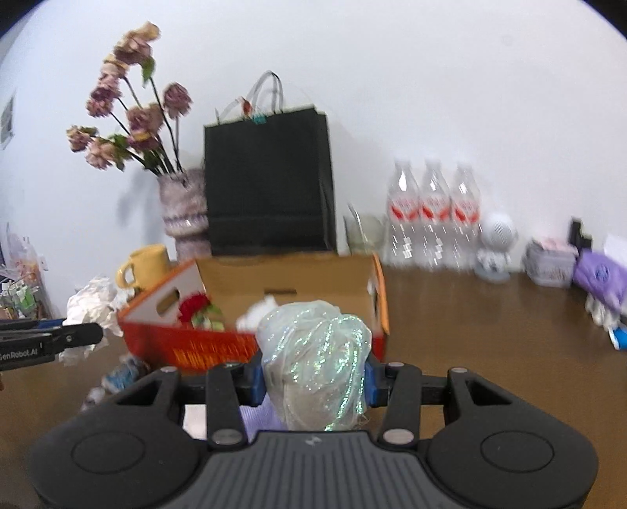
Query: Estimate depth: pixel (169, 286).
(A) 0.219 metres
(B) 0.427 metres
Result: B
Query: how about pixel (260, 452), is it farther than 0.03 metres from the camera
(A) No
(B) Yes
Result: B
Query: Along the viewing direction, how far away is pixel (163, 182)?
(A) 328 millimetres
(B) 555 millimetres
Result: B
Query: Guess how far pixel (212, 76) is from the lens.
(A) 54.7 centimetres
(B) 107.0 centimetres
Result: A
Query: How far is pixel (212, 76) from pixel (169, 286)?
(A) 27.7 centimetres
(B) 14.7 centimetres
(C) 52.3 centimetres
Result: C
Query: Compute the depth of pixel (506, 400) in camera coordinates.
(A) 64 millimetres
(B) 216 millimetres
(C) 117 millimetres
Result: A
